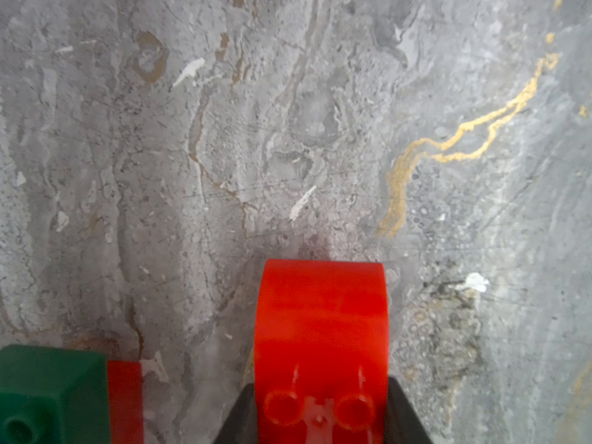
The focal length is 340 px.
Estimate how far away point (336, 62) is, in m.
0.11
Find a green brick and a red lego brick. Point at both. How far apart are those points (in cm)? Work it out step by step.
Green brick: pixel (32, 400), depth ≈ 8.8 cm
Red lego brick: pixel (295, 347), depth ≈ 7.5 cm
Gap across the image ≈ 7.1 cm
Depth gap = 8.8 - 7.5 = 1.3 cm
Straight-line distance = √(gap across the image² + depth gap²) = √(7.1² + 1.3²) = 7.2 cm
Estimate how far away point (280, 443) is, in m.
0.08
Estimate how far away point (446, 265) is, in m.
0.12
